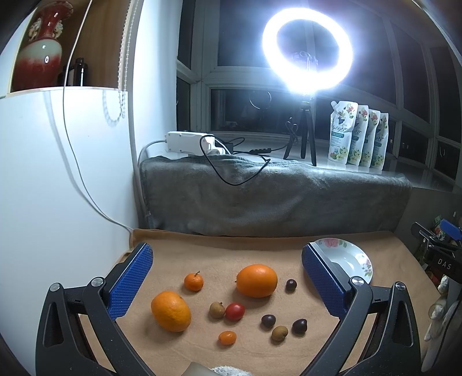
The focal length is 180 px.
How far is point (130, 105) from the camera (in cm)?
34.4
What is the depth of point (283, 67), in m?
0.37
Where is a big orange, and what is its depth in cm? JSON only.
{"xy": [257, 281], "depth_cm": 27.3}
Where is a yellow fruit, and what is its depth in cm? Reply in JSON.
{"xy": [170, 311], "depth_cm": 20.6}
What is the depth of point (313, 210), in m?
0.38
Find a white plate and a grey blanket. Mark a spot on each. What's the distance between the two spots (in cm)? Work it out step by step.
White plate: pixel (342, 252), depth ≈ 36.0 cm
Grey blanket: pixel (292, 199), depth ≈ 38.0 cm
Offset in the image plane ≈ 19.7 cm
Depth offset = 38.0 - 36.0 = 2.0 cm
Distance = √(offset in the image plane² + depth offset²) = √(19.7² + 2.0²) = 19.8 cm
